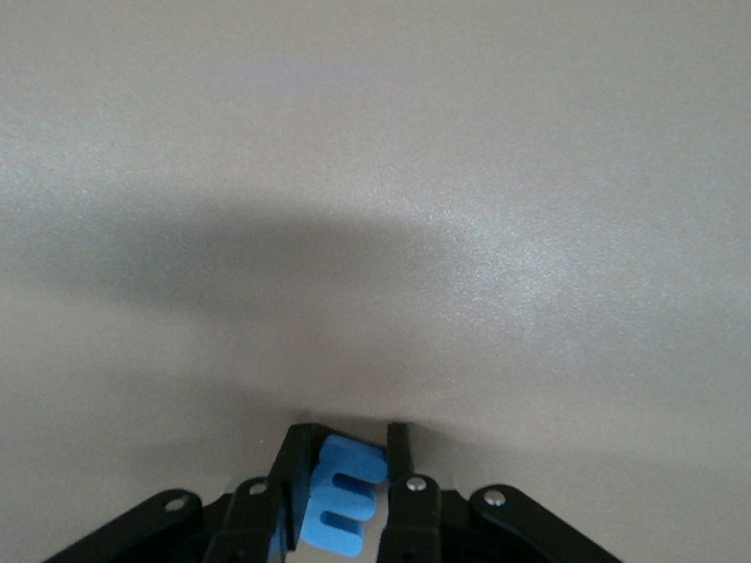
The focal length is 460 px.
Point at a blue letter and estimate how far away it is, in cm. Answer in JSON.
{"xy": [343, 499], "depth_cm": 14.3}
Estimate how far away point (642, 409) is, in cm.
15.6
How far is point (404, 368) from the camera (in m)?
0.155
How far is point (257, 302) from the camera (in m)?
0.154
